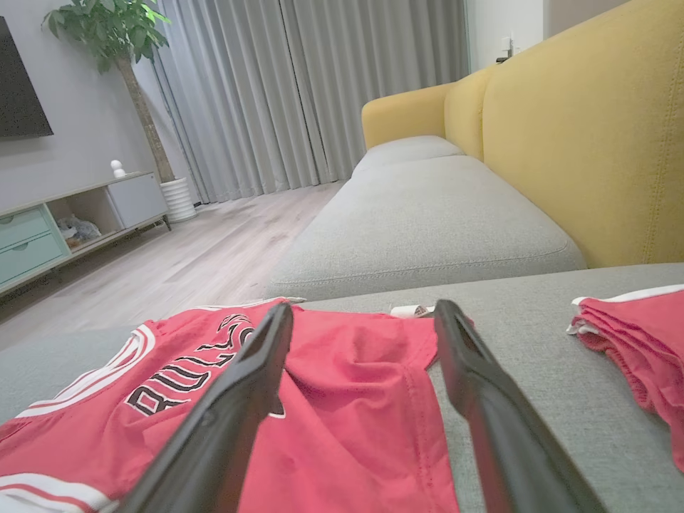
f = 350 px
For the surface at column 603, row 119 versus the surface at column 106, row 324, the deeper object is the surface at column 106, row 324.
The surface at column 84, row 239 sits 2.4 metres from the camera.
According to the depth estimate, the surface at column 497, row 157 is 1.2 metres from the camera.
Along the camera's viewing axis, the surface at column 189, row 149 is 3.9 metres out.
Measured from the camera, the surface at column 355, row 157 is 3.6 metres away.
